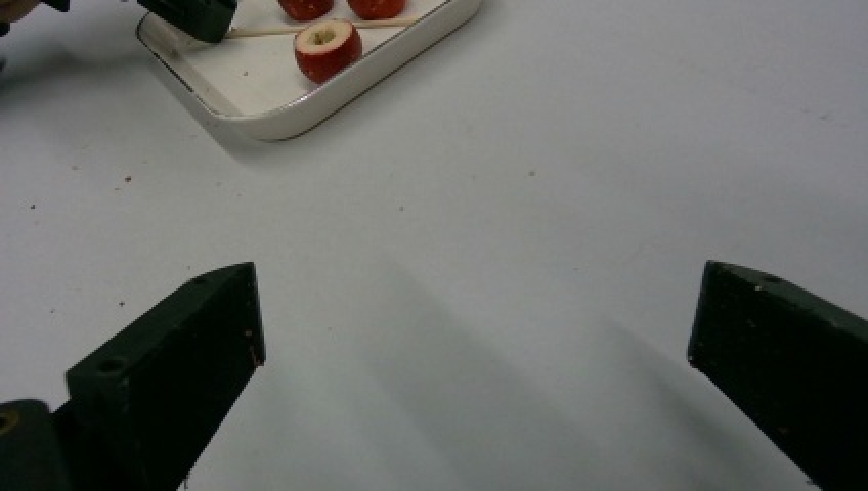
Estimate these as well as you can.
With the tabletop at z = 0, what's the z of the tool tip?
0.8 in
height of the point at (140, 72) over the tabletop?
0.0 in
